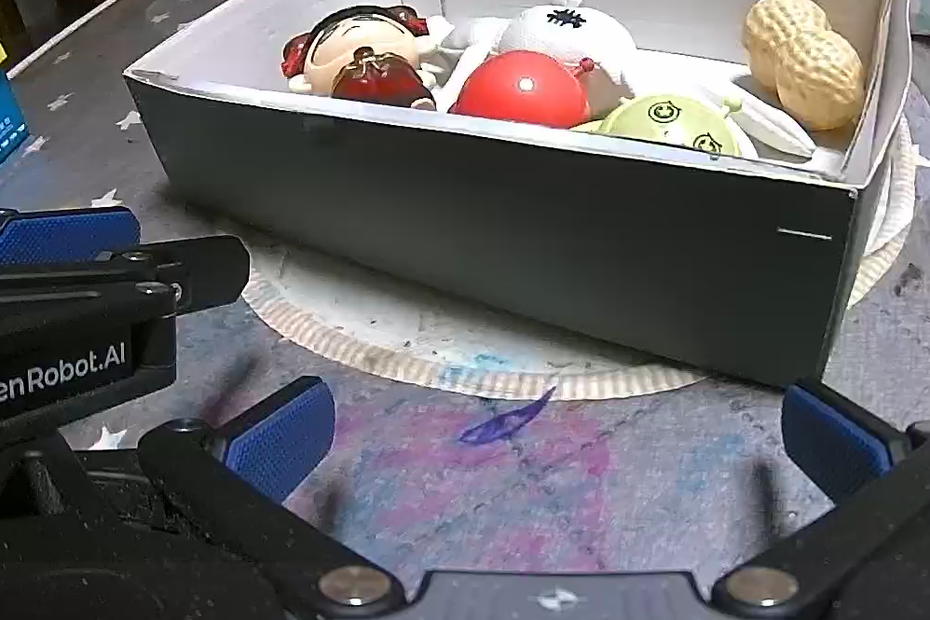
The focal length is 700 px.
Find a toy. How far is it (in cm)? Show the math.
Pixel: (373, 76)
Edge pixels: (341, 70), (423, 83)
Span in the image = sqrt((423 - 341)^2 + (83 - 70)^2) = 83 px
Physical span: about 3.3 cm
Distance = focal length * physical span / span in the image = 700 * 3.3 / 83 = 27.8 cm
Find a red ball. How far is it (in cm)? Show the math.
Pixel: (523, 85)
Edge pixels: (468, 78), (585, 95)
Span in the image = sqrt((585 - 468)^2 + (95 - 78)^2) = 118 px
Physical span: about 4.3 cm
Distance = focal length * physical span / span in the image = 700 * 4.3 / 118 = 25.5 cm
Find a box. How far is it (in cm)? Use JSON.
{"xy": [715, 262], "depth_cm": 16.5}
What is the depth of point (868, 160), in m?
0.146
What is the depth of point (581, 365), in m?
0.203
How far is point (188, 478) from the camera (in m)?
0.072
